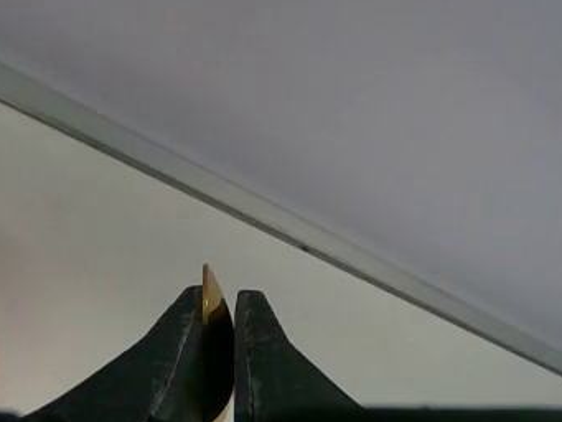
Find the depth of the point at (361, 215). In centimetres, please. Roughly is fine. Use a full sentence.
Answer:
From where the picture was taken, the point at (361, 215) is about 52 centimetres away.
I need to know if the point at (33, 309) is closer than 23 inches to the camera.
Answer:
yes
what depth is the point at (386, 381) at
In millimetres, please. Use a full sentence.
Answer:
The camera sees the point at (386, 381) at a depth of 530 millimetres.
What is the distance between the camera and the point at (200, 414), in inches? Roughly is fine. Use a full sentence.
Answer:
Looking through the camera, the point at (200, 414) is about 4 inches away.
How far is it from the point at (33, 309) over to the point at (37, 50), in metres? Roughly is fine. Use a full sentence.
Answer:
Measured point to point, the point at (33, 309) and the point at (37, 50) are 0.18 metres apart.
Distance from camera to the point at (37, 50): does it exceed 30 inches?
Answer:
no
